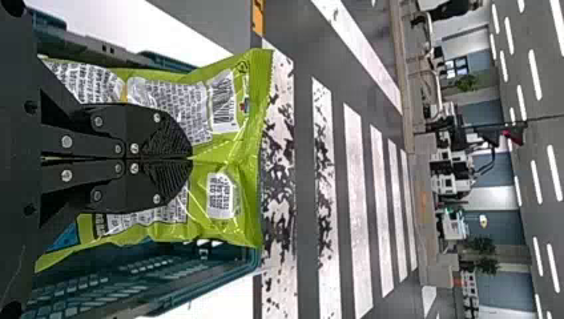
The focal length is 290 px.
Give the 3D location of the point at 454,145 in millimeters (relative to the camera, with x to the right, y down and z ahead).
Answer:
(5233, -384, 8718)

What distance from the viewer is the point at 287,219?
6.563 feet

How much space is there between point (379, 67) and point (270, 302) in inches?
168.68

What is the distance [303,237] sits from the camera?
7.067 ft

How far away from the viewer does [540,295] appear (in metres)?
9.867

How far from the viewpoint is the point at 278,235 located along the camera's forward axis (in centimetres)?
188.8

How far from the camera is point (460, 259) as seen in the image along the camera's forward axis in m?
12.040

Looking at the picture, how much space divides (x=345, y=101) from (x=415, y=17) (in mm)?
5801

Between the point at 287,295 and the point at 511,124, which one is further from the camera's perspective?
the point at 511,124

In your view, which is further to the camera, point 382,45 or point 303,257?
point 382,45

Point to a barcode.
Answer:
(225, 103)

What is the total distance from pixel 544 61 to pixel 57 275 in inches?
329.90

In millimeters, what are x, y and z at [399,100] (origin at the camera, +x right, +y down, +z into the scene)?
(2460, -1213, 6020)

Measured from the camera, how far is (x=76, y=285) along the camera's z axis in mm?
259

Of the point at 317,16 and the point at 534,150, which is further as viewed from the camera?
the point at 534,150

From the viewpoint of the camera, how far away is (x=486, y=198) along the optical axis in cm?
1195.6

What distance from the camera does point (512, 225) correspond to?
1133.1 cm

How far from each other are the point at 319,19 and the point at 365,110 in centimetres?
139.5
